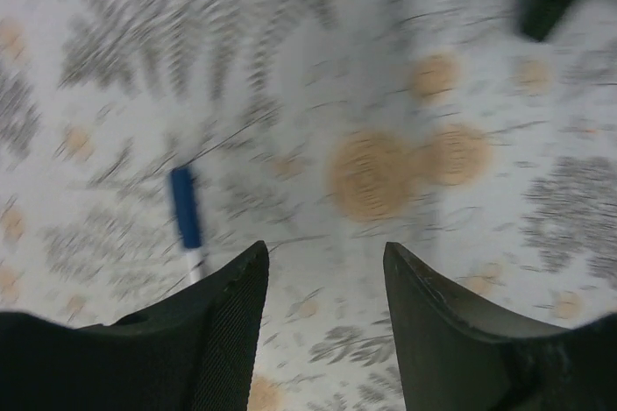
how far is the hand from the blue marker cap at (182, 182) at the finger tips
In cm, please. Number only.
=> 8.8
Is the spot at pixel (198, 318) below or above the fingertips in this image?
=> below
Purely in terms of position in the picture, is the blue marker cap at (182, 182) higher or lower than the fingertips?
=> higher
